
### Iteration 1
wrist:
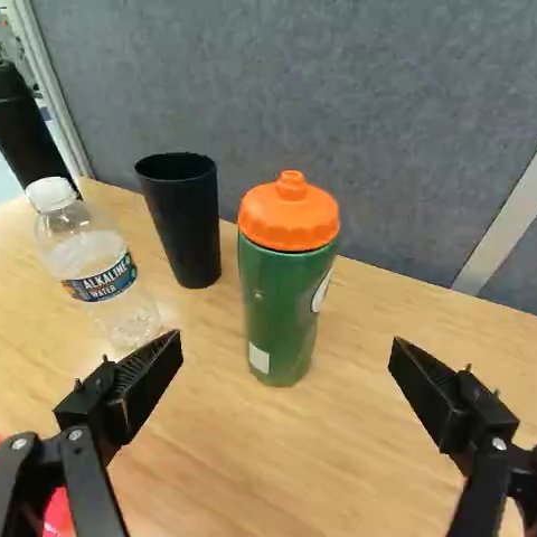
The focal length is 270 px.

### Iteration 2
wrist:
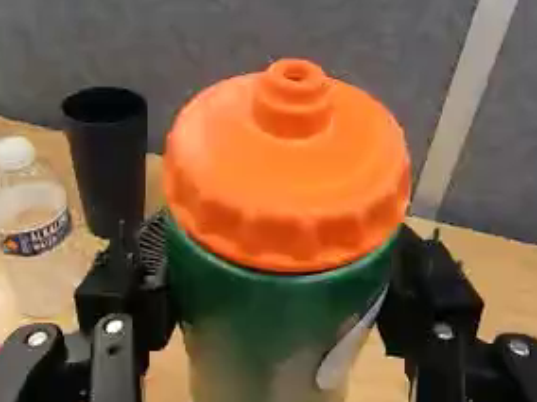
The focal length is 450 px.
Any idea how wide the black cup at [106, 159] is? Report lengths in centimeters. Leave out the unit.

7.2

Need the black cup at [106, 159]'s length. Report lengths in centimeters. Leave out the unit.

17.7

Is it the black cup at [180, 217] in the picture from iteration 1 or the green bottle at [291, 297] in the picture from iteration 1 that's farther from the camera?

black cup

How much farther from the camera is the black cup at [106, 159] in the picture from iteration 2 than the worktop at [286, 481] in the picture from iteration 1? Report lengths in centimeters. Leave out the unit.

24.6

